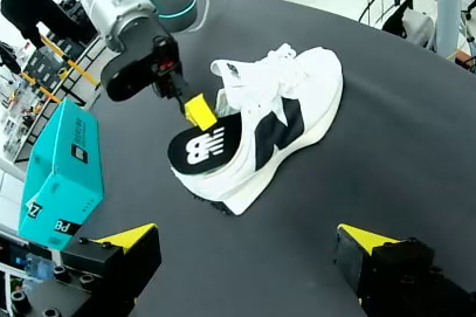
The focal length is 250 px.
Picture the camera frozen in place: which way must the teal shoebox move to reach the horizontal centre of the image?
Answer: Right
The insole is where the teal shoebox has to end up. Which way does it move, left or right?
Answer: Right
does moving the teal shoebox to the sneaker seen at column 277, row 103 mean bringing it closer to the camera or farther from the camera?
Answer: Closer
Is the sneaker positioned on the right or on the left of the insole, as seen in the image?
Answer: Right
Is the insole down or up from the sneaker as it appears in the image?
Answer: Down
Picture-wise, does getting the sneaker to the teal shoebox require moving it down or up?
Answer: Down
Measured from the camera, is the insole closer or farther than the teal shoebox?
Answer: Closer
